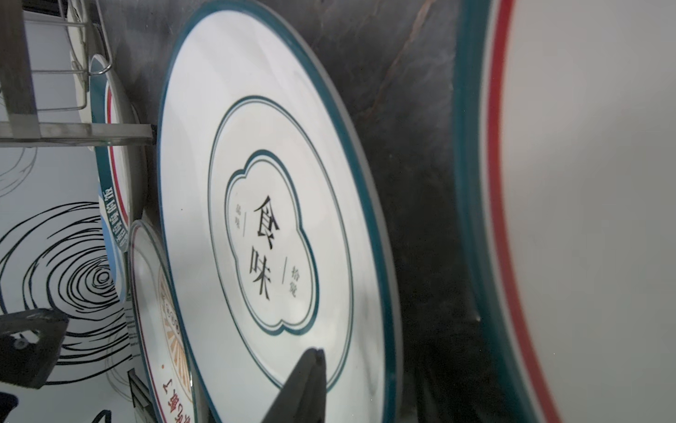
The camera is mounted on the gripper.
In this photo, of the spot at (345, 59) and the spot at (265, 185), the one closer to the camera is the spot at (345, 59).
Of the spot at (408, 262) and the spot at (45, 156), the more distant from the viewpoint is the spot at (45, 156).
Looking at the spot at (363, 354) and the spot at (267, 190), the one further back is the spot at (267, 190).
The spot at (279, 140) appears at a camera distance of one hundred twenty-seven millimetres.
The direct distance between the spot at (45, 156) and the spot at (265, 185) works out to seven hundred fifty-two millimetres.
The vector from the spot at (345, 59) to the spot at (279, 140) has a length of forty-two millimetres.
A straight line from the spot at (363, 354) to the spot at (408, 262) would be thirty-five millimetres long.
